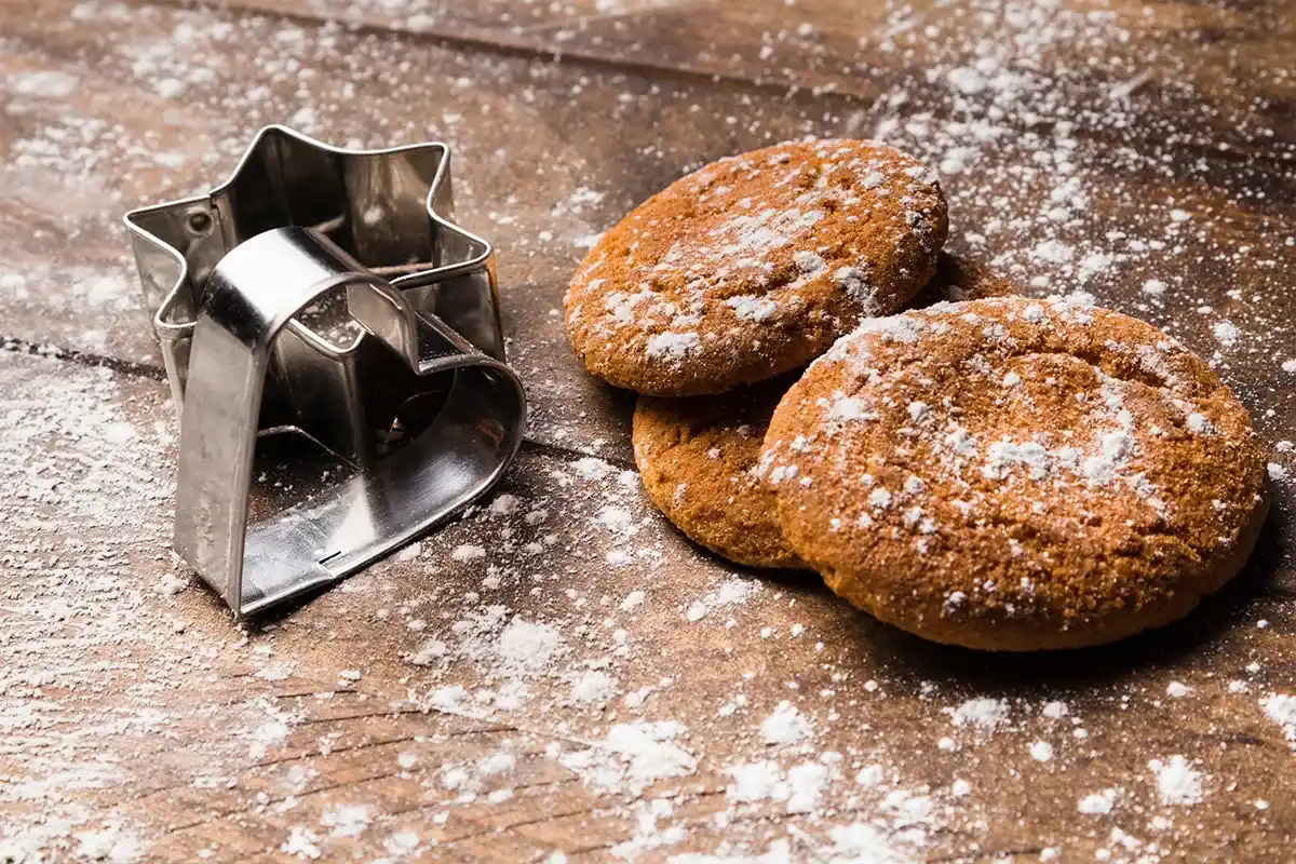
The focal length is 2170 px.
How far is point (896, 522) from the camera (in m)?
0.293
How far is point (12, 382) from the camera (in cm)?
35.5
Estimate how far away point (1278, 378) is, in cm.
34.1
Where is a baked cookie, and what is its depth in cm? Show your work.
Pixel: (1016, 474)
Edge pixels: (764, 455), (1261, 489)
Span in pixels = √((1261 − 764)² + (489 − 455)²) = 498 px
True span ≈ 6.9 cm
Distance from the camera = focal length × true span ÷ span in pixels = 2170 × 6.9 ÷ 498 = 30.1 cm
